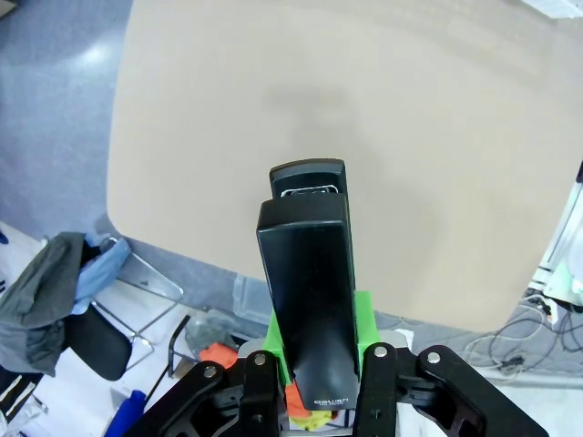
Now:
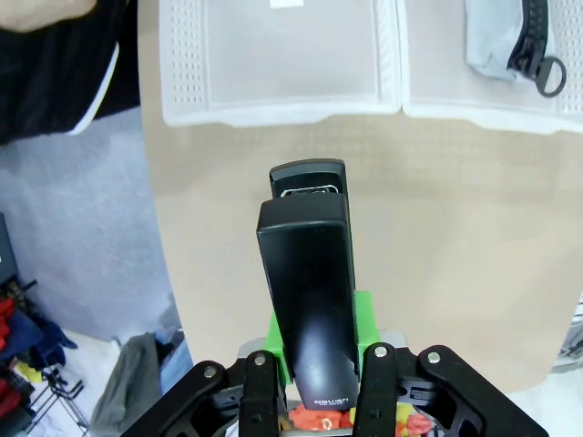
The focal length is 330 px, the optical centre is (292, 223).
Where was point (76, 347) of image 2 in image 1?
[6, 242]
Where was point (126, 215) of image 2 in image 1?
[93, 105]
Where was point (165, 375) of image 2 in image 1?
[83, 277]
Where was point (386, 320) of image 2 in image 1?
hidden
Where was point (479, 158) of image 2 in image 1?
[470, 19]
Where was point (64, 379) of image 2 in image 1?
out of view
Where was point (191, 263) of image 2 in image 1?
[146, 58]
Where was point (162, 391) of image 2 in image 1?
[76, 293]
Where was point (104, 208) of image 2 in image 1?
[74, 94]
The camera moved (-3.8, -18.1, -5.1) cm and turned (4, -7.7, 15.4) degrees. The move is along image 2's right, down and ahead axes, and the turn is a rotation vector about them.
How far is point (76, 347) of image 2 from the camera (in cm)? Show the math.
Same point in image 1: (6, 242)
Lens distortion: too large to triangulate
Depth ≈ 205.8 cm
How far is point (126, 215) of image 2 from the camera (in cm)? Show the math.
Same point in image 1: (93, 105)
Lens distortion: too large to triangulate
Depth ≈ 152.4 cm
